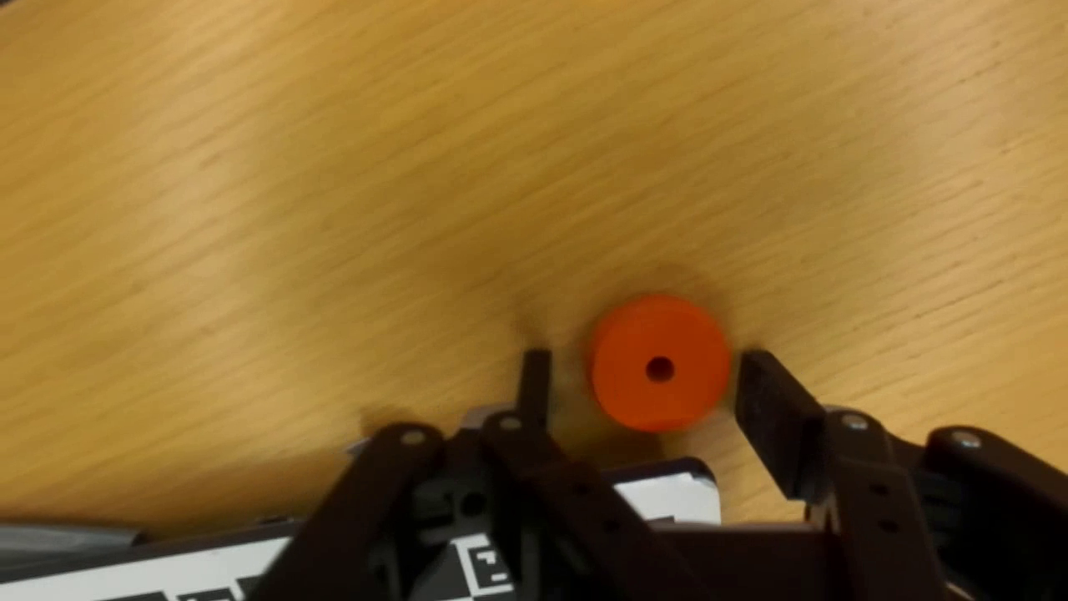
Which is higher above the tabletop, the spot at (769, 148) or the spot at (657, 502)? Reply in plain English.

The spot at (657, 502) is higher.

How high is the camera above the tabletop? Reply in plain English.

The camera is at 5.9 in.

